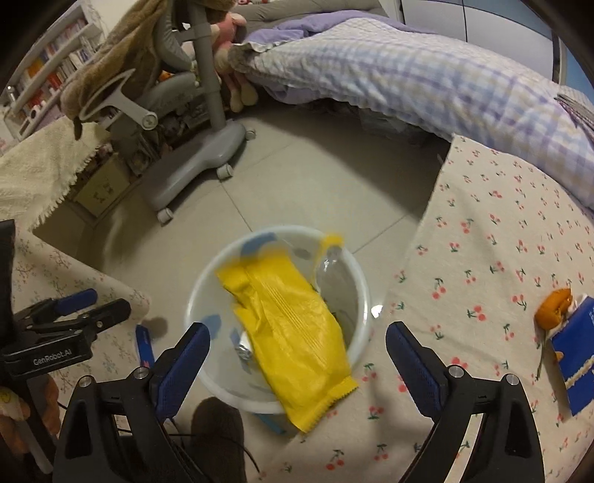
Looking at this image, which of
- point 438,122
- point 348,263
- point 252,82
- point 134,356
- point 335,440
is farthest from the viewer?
point 252,82

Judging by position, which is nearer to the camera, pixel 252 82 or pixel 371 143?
pixel 371 143

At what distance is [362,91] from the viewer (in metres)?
0.463

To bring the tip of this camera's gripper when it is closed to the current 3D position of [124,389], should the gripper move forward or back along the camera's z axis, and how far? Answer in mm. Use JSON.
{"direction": "back", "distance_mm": 76}

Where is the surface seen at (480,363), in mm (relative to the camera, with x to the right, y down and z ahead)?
(134, 75, 117)

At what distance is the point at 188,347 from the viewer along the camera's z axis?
87mm

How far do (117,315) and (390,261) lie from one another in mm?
533

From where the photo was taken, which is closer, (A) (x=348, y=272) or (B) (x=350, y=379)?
(B) (x=350, y=379)

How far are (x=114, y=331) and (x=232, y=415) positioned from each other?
1.210 feet

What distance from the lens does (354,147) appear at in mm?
777

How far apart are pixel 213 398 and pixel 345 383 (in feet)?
1.331

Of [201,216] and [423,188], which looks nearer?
[423,188]

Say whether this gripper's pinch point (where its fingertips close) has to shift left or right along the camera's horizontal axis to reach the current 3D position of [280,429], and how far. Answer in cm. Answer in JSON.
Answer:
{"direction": "left", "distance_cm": 3.0}

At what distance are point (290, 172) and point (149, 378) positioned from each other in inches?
31.64

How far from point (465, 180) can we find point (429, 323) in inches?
7.28

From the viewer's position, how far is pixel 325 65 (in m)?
0.517

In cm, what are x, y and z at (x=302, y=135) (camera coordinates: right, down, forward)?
(1.4, -55.9, 90.6)

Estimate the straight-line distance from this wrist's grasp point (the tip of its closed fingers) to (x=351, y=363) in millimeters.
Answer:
59

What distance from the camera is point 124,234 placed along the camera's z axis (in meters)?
0.906

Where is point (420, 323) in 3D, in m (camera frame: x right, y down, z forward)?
(0.093, 0.047, 0.154)

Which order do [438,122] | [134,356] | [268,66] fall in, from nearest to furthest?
[438,122]
[134,356]
[268,66]

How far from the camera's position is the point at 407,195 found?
60.6cm

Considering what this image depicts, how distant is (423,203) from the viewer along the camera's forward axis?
58.2cm

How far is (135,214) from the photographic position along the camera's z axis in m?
0.965

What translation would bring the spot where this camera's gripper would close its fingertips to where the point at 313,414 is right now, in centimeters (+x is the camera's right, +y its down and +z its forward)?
(0.9, 6.7, 0.1)

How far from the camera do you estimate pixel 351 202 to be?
0.642m
